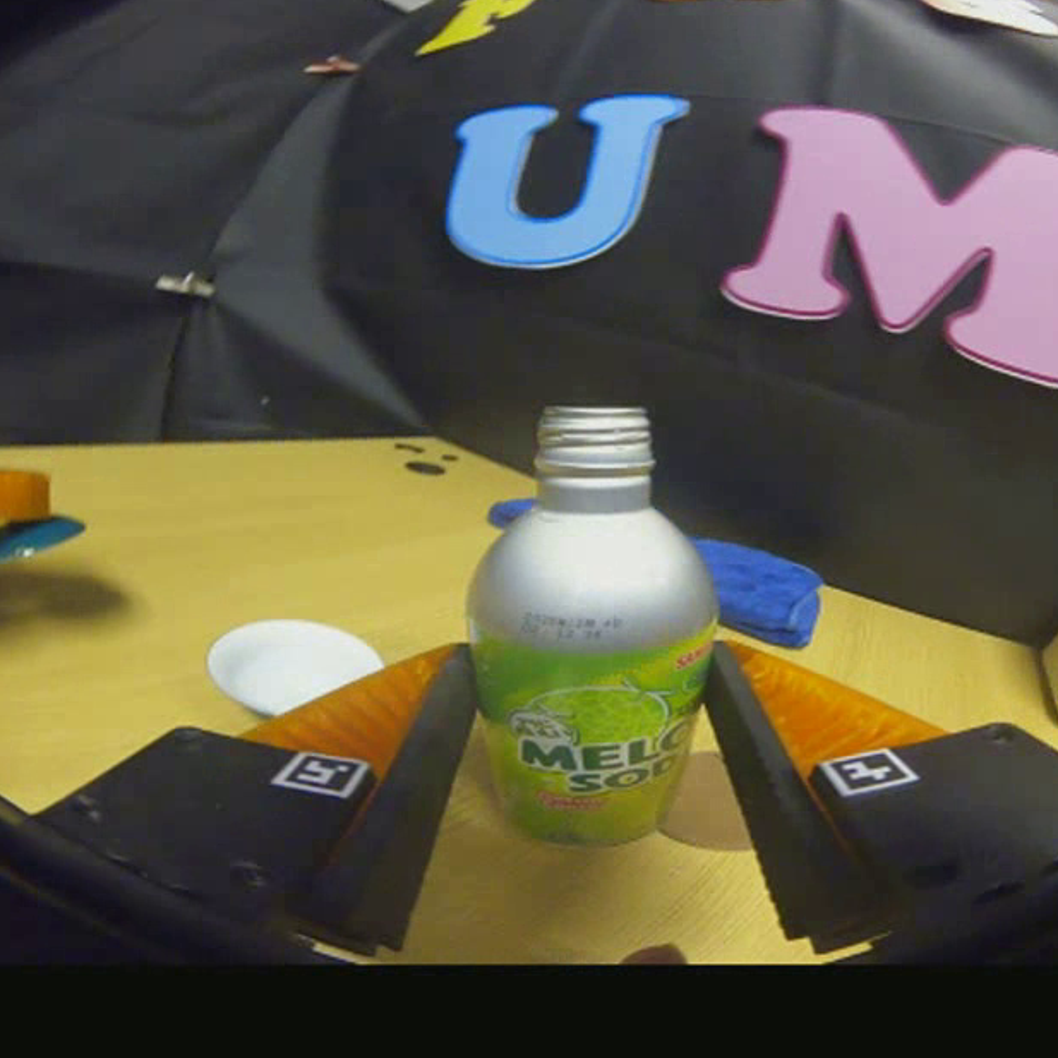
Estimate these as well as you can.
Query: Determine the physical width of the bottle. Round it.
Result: 6 cm
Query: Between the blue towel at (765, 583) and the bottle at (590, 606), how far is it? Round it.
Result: 40 cm
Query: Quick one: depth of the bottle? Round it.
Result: 11 cm
